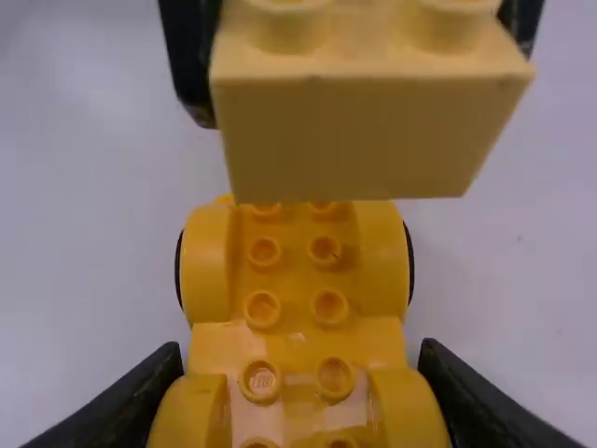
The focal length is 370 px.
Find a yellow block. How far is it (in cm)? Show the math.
Location: (347, 98)
Endpoints: (214, 101), (517, 101)
Apparent size = 517 - 214 = 303 px
Actual size ~ 3.3 cm
Depth = focal length * actual size / apparent size = 370 * 3.3 / 303 = 4.0 cm
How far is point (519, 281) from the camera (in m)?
0.116
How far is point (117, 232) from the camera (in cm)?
13.2
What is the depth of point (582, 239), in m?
0.124
